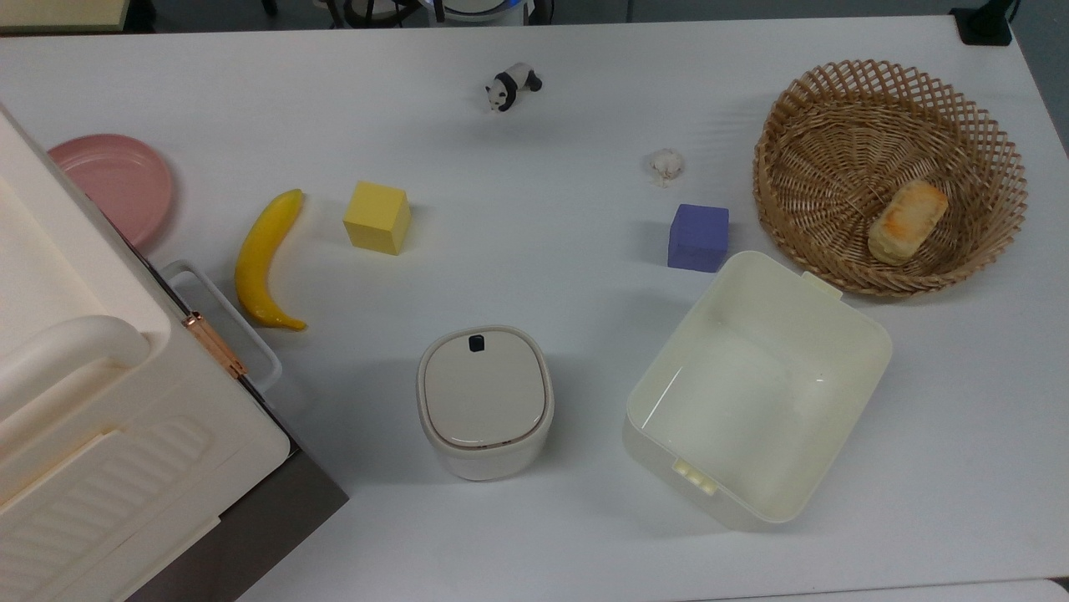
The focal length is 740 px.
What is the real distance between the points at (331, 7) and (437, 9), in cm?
9.3
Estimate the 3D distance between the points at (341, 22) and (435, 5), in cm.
8.9
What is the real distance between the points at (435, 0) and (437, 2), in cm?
0.2
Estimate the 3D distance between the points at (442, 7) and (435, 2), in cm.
1.5
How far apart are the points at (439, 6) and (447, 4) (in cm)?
0.8
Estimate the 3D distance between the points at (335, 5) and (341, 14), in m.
0.01
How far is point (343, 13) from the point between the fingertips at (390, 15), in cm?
4.2
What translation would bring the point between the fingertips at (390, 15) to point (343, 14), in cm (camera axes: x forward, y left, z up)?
-0.4, 4.2, -0.1
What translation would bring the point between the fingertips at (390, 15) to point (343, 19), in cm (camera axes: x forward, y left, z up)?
-0.5, 4.2, -0.6
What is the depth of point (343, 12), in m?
0.69
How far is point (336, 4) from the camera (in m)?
0.66
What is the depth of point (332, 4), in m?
0.66
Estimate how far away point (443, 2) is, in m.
0.67
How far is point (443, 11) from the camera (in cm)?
67.9
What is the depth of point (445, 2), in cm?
66.7
